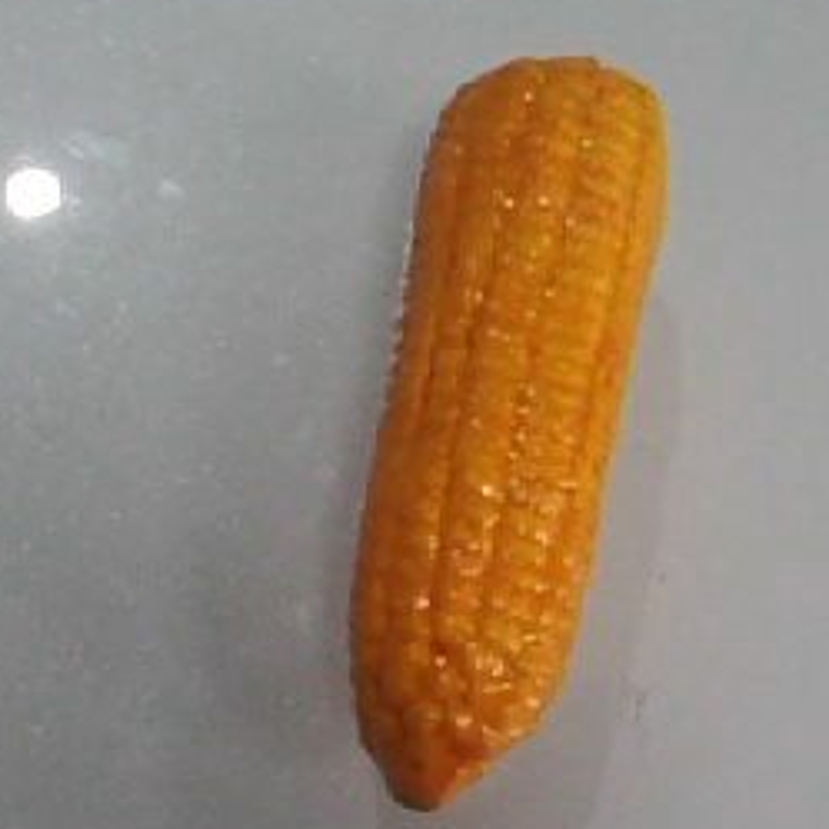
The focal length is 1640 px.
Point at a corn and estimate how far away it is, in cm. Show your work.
Position in the image: (507, 421)
Opposite edges: (437, 806), (569, 58)
Span in the image = √((569 - 437)² + (806 - 58)²) = 760 px
Physical span ≈ 13.2 cm
Depth = focal length · physical span / span in the image = 1640 · 13.2 / 760 = 28.5 cm
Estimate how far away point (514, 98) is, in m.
0.287
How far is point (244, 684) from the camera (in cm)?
29.5
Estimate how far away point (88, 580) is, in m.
0.301
